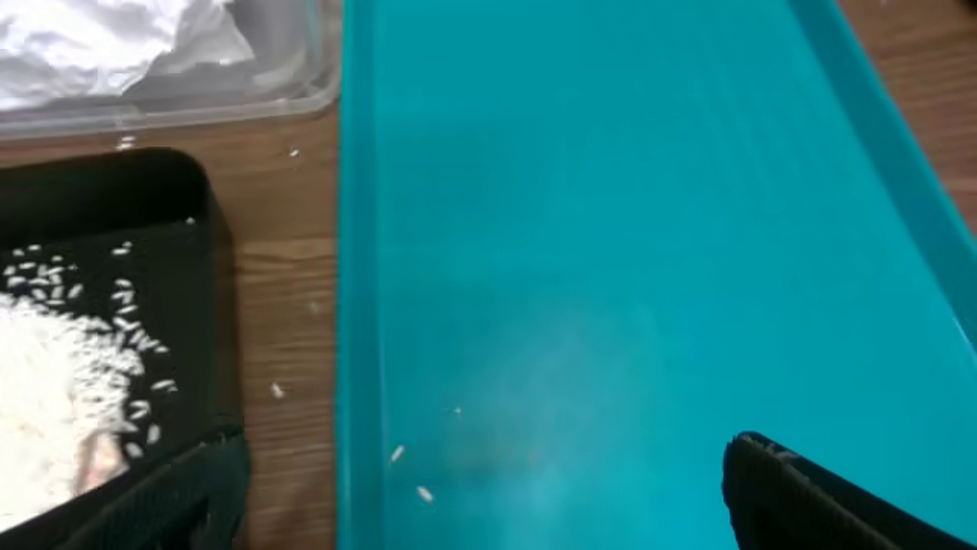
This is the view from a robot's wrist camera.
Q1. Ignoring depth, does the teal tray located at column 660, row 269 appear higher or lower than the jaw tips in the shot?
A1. higher

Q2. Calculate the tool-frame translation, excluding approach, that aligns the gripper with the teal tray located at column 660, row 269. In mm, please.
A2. 81 mm right and 29 mm down

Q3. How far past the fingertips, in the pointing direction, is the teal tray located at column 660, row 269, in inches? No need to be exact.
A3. 6 in

